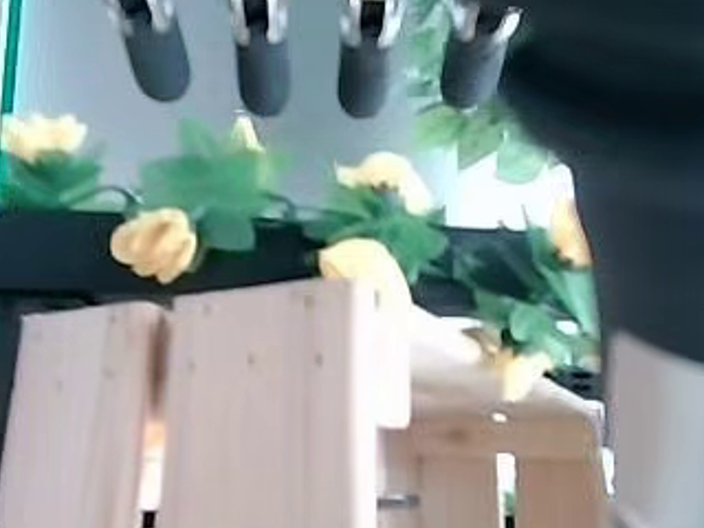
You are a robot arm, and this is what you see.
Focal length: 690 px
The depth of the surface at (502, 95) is 0.083 metres.
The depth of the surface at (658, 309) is 0.087 metres.
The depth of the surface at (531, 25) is 0.074 metres.
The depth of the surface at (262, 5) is 0.186 metres.
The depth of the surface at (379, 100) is 0.207 metres.
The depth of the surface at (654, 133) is 0.070 metres.
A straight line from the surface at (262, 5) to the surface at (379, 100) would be 0.042 metres long.
